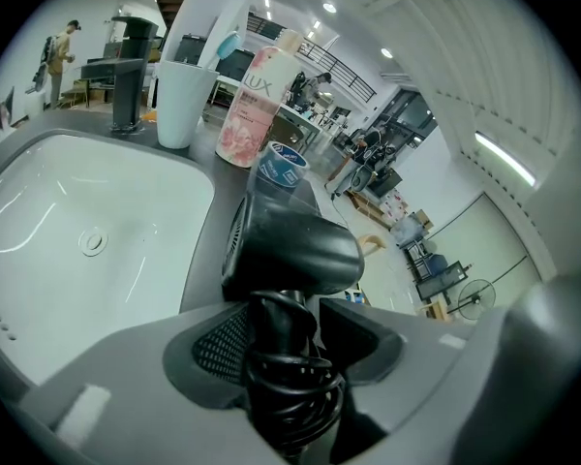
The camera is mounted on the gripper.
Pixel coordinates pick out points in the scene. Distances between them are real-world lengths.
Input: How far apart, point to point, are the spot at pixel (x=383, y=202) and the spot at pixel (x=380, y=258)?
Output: Approximately 6.0 ft.
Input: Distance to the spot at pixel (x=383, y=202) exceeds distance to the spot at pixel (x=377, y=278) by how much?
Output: Roughly 4.9 ft.
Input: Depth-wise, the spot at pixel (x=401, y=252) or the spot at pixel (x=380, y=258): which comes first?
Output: The closer one is the spot at pixel (x=380, y=258).
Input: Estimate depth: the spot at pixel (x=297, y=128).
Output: It's roughly 5.0 ft from the lens.
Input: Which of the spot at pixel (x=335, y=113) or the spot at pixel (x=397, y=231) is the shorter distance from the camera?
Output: The spot at pixel (x=397, y=231) is in front.
